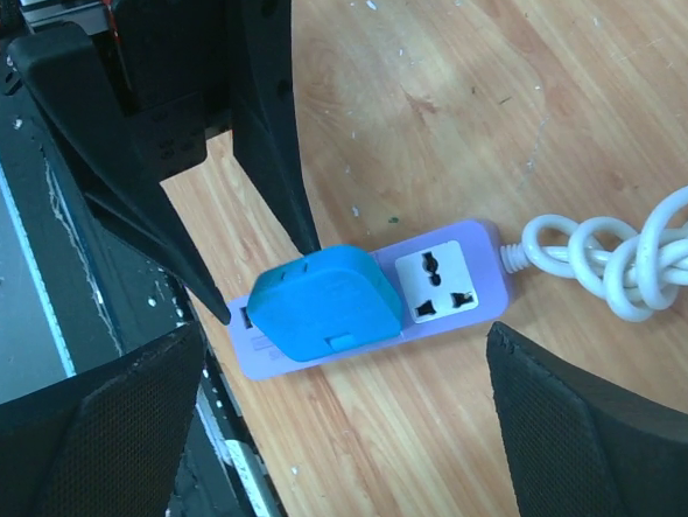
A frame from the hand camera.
> Could you tell me the width of the blue adapter at (323, 307)?
About 6.8 centimeters.
> Pick the farther one: the lilac block at (265, 363) or the blue adapter at (323, 307).
The lilac block.
